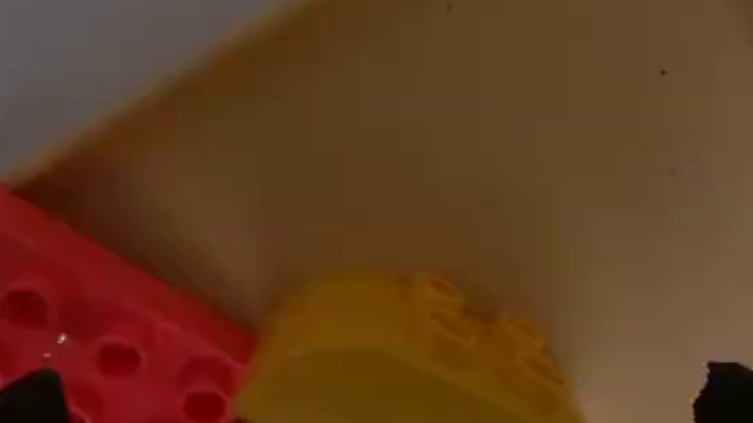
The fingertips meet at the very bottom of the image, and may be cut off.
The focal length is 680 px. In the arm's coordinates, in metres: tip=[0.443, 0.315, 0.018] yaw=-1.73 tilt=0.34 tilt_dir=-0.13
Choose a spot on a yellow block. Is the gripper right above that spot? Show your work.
Yellow block: pixel (422, 387)
Where the gripper would land: (388, 390)
Offset right in the picture ≈ 0.005 m
Offset up in the picture ≈ 0.000 m
Picture right, in the arm's axes = (cos(yaw), sin(yaw)) = (cos(-1.73), sin(-1.73)) = (-0.159, -0.987)
Picture up, in the arm's axes = (-sin(yaw), cos(yaw)) = (0.987, -0.159)
Move = offset right * picture right + offset up * picture up = 0.005 * (-0.159, -0.987) + 0.000 * (0.987, -0.159) = (-0.001, -0.005) m
New position = tip + move = (0.443, 0.315) + (-0.001, -0.005) = (0.442, 0.310) m
Length of the move = sqrt((-0.001)^2 + (-0.005)^2) = 0.005 m
Lined up (within 0.02 m)? 0.005 < 0.02, so yes
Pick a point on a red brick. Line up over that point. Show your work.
Red brick: pixel (40, 302)
Where the gripper would land: (388, 390)
Offset right in the picture ≈ -0.055 m
Offset up in the picture ≈ 0.009 m
Picture right, in the arm's axes = (cos(yaw), sin(yaw)) = (cos(-1.73), sin(-1.73)) = (-0.159, -0.987)
Picture up, in the arm's axes = (-sin(yaw), cos(yaw)) = (0.987, -0.159)
Move = offset right * picture right + offset up * picture up = -0.055 * (-0.159, -0.987) + 0.009 * (0.987, -0.159) = (0.018, 0.053) m
New position = tip + move = (0.443, 0.315) + (0.018, 0.053) = (0.461, 0.368) m
Length of the move = sqrt(0.018^2 + 0.053^2) = 0.056 m
Lined up before moving (within 0.02 m)? 0.056 >= 0.02, so no
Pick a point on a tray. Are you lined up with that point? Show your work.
Tray: pixel (545, 84)
Where the gripper would land: (388, 390)
Offset right in the picture ≈ 0.028 m
Offset up in the picture ≈ 0.044 m
Picture right, in the arm's axes = (cos(yaw), sin(yaw)) = (cos(-1.73), sin(-1.73)) = (-0.159, -0.987)
Picture up, in the arm's axes = (-sin(yaw), cos(yaw)) = (0.987, -0.159)
Move = offset right * picture right + offset up * picture up = 0.028 * (-0.159, -0.987) + 0.044 * (0.987, -0.159) = (0.039, -0.035) m
New position = tip + move = (0.443, 0.315) + (0.039, -0.035) = (0.482, 0.280) m
Length of the move = sqrt(0.039^2 + (-0.035)^2) = 0.052 m
Lined up (within 0.02 m)? 0.052 >= 0.02, so no
